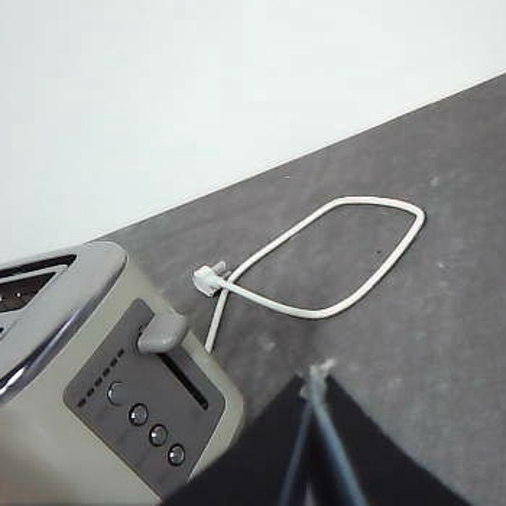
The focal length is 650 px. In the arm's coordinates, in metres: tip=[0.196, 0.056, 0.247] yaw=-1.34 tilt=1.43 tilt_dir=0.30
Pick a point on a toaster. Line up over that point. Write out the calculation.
Toaster: at (46, 382)
Where the gripper would land: below the image
Error right in the image ≈ -0.200 m
Error up in the image ≈ 0.173 m
Image right, in the arm's axes = (cos(yaw), sin(yaw)) = (cos(-1.34), sin(-1.34)) = (0.229, -0.973)
Image up, in the arm's axes = (-sin(yaw), cos(yaw)) = (0.973, 0.229)
Move = error right × image right + error up × image up = -0.200 × (0.229, -0.973) + 0.173 × (0.973, 0.229) = (0.123, 0.234) m
Target = tip + move = (0.196, 0.056) + (0.123, 0.234) = (0.319, 0.290) m
Distance to move = √(0.123² + 0.234²) = 0.264 m
Lined up already (within 0.02 m)? 0.264 ≥ 0.02, so no
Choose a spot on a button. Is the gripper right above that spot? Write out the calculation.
Button: at (136, 414)
Where the gripper would land: below the image
Error right in the image ≈ -0.186 m
Error up in the image ≈ 0.196 m
Image right, in the arm's axes = (cos(yaw), sin(yaw)) = (cos(-1.34), sin(-1.34)) = (0.229, -0.973)
Image up, in the arm's axes = (-sin(yaw), cos(yaw)) = (0.973, 0.229)
Move = error right × image right + error up × image up = -0.186 × (0.229, -0.973) + 0.196 × (0.973, 0.229) = (0.148, 0.226) m
Target = tip + move = (0.196, 0.056) + (0.148, 0.226) = (0.344, 0.282) m
Distance to move = √(0.148² + 0.226²) = 0.270 m
Lined up (within 0.02 m)? 0.270 ≥ 0.02, so no
